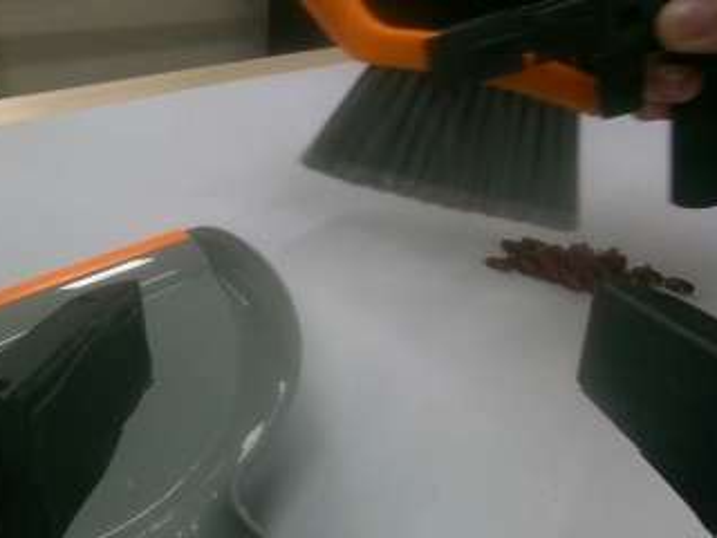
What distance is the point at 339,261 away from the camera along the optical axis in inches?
10.37

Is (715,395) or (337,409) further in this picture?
(337,409)

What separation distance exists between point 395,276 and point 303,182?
10.3 cm

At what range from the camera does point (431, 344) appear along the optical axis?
0.746 ft

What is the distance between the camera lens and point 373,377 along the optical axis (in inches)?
8.13

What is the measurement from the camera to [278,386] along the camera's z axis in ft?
0.63

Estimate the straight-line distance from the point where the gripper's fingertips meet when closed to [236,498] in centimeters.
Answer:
8.7

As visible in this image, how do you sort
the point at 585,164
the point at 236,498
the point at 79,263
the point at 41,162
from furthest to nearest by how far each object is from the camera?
the point at 585,164 > the point at 41,162 > the point at 79,263 > the point at 236,498

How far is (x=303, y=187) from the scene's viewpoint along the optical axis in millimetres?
319

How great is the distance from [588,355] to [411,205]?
232 millimetres

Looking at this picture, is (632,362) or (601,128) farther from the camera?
(601,128)

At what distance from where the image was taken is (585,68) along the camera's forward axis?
0.714 ft

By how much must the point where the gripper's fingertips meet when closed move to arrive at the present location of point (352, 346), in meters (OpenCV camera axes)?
(-0.002, 0.027, 0.105)

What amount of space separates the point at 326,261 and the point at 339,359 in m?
0.07

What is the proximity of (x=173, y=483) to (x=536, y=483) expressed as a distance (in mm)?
129

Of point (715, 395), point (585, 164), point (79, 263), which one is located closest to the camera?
point (715, 395)

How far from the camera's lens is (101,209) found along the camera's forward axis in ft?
0.87

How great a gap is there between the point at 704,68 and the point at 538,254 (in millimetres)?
118

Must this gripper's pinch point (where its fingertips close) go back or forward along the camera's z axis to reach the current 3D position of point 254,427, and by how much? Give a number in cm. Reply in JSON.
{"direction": "forward", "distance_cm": 6.4}

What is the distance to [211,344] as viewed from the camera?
204 millimetres

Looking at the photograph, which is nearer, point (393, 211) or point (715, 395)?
point (715, 395)

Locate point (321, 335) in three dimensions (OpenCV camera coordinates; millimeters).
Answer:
(-17, 30, 220)

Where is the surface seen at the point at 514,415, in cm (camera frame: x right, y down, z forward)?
(6.3, 6.0, 20.4)

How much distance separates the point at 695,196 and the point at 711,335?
19.8cm

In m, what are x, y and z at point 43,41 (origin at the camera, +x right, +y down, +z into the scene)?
(-0.841, -0.609, 1.223)

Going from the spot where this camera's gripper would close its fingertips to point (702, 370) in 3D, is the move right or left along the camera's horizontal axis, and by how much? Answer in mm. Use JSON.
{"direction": "right", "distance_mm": 49}

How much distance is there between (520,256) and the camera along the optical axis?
0.29 metres
